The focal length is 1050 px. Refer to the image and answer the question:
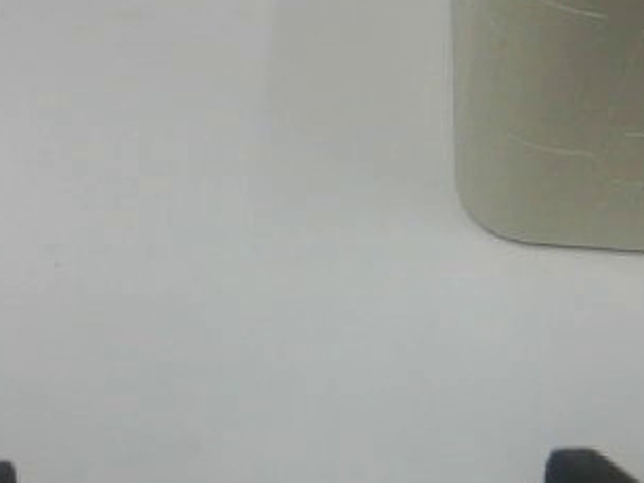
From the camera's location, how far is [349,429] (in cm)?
39.5

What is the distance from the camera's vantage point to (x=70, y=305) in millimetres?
424

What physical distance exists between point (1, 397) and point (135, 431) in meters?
0.055

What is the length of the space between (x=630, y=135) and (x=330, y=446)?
157mm

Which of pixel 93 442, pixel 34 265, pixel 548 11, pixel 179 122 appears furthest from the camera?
pixel 179 122

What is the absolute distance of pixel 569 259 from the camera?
1.476ft

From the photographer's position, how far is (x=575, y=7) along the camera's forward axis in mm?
339

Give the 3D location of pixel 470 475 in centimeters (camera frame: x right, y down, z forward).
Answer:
(5.4, 8.6, 38.6)

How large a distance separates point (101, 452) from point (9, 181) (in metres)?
0.143

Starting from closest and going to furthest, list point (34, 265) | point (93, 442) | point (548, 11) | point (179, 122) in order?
1. point (548, 11)
2. point (93, 442)
3. point (34, 265)
4. point (179, 122)

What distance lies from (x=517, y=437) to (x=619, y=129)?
0.391 feet

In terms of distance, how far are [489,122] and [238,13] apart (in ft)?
0.604

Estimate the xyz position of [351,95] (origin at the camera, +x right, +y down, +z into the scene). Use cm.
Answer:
(1.4, -7.0, 50.6)

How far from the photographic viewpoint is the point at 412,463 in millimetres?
388

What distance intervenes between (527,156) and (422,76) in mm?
124

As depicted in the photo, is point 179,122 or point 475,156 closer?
point 475,156

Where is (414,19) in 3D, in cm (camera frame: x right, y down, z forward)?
(4.7, -11.3, 54.1)

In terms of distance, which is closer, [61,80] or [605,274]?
[605,274]

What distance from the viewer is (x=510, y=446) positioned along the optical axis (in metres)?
0.394

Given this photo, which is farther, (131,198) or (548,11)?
(131,198)

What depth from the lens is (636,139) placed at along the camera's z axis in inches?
15.26

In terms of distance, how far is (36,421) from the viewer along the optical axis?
39.2 centimetres

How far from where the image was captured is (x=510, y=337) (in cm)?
42.4
